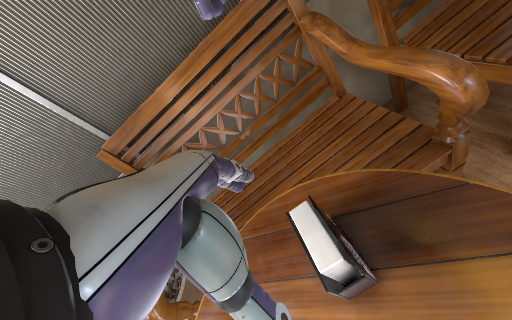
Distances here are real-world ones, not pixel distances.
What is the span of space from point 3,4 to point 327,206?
3.805 feet

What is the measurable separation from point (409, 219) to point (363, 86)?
1.142 metres

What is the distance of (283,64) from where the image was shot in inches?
38.41

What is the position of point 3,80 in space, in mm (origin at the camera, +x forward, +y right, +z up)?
(701, -934, 294)

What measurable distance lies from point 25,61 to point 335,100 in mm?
1302

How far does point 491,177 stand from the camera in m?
0.815

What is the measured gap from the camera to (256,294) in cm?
9.6

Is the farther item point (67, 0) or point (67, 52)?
point (67, 52)

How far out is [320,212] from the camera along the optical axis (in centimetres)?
29.0

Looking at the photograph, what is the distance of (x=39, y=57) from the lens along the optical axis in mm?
705

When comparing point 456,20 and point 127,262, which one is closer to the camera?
point 127,262

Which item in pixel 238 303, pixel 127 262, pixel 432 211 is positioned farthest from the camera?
pixel 432 211

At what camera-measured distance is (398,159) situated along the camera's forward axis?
0.646 meters

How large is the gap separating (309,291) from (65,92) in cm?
111.3

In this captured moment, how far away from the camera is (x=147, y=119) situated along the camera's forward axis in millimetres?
867

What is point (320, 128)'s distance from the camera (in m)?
0.945

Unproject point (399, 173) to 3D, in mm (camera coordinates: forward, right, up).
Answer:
(346, 262, -25)

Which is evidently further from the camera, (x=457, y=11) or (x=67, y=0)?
(x=457, y=11)

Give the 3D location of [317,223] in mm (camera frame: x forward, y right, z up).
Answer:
(275, 89, -92)

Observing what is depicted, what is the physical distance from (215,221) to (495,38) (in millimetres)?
1149

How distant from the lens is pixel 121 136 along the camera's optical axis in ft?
2.868

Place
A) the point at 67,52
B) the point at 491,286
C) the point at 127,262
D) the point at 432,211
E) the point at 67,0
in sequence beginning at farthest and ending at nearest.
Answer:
the point at 67,52
the point at 67,0
the point at 432,211
the point at 491,286
the point at 127,262

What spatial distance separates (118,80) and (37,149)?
0.505 m
